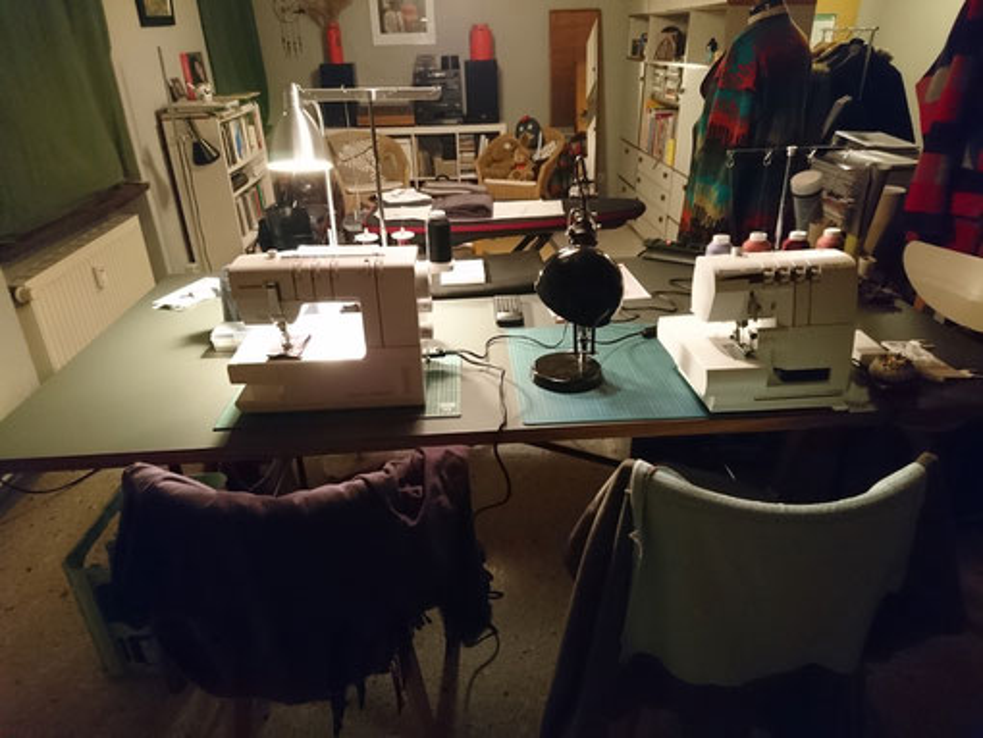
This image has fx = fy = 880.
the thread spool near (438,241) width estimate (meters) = 0.05
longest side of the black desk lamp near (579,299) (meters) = 0.41
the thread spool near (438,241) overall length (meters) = 0.14
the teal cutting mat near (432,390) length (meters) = 0.47
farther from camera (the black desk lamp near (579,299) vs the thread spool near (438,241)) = thread spool
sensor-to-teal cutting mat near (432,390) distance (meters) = 1.65
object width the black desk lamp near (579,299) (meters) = 0.15
